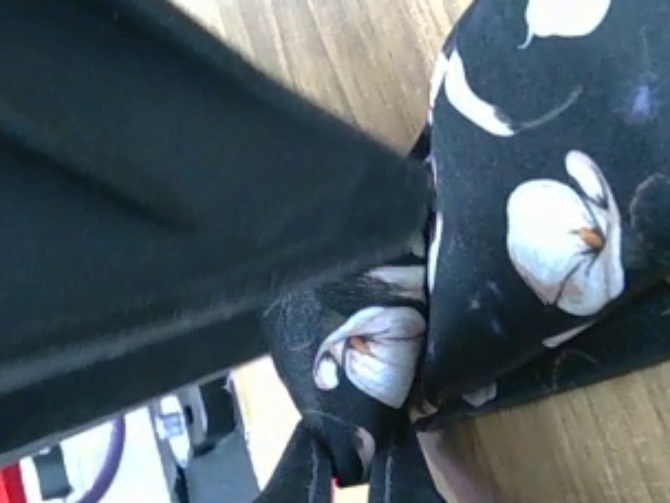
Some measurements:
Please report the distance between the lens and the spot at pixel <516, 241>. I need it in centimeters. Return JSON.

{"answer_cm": 9.5}

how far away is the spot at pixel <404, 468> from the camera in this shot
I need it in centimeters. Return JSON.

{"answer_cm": 11.5}

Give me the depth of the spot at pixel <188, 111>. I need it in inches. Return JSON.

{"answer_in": 4.4}

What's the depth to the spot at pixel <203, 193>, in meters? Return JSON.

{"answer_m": 0.109}

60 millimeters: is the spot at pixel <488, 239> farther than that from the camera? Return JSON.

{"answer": true}

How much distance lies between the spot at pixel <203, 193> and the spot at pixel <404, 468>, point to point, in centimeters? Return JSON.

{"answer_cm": 4.5}

